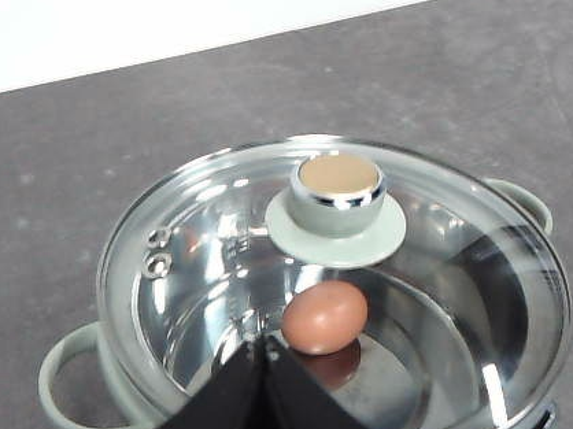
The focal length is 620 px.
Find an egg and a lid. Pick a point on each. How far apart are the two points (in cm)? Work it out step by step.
Egg: pixel (325, 315), depth: about 38.4 cm
Lid: pixel (459, 347), depth: about 38.2 cm
Gap in the image plane: about 8.4 cm
Depth gap = 38.4 - 38.2 = 0.2 cm
Distance = sqrt(gap in the image plane^2 + depth gap^2) = sqrt(8.4^2 + 0.2^2) = 8.4 cm
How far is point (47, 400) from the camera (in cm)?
28.3
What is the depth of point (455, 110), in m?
0.717
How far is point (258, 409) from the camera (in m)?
0.110
